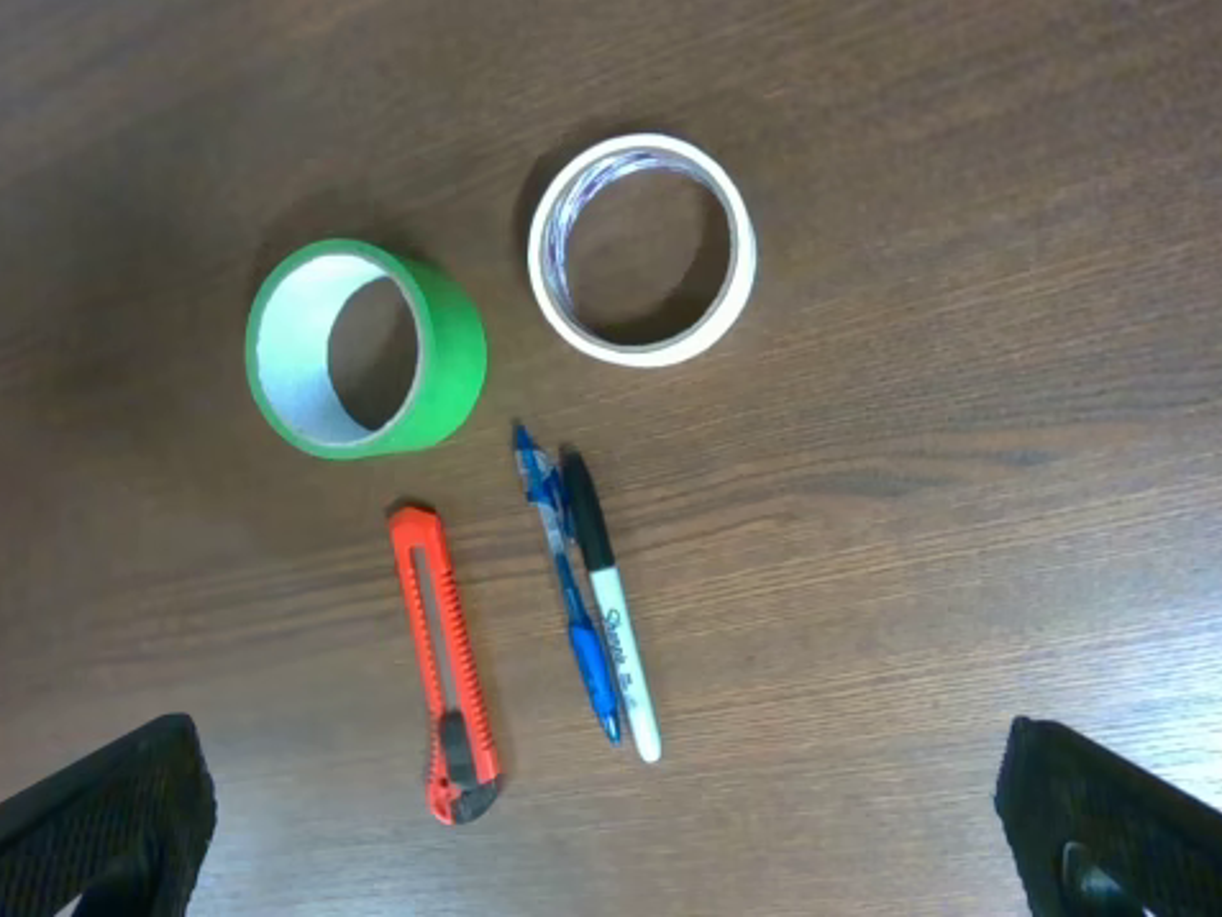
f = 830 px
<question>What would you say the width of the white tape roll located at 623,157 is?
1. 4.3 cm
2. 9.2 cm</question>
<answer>2.</answer>
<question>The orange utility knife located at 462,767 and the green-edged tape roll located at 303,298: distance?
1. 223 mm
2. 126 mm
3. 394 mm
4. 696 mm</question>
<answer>1.</answer>
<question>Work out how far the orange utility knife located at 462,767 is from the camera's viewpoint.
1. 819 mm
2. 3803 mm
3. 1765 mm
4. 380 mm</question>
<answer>4.</answer>
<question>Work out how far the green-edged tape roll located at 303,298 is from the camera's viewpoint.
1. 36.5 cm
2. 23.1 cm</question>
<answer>1.</answer>
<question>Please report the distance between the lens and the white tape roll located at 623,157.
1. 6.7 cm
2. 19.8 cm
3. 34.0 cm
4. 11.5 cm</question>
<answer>3.</answer>
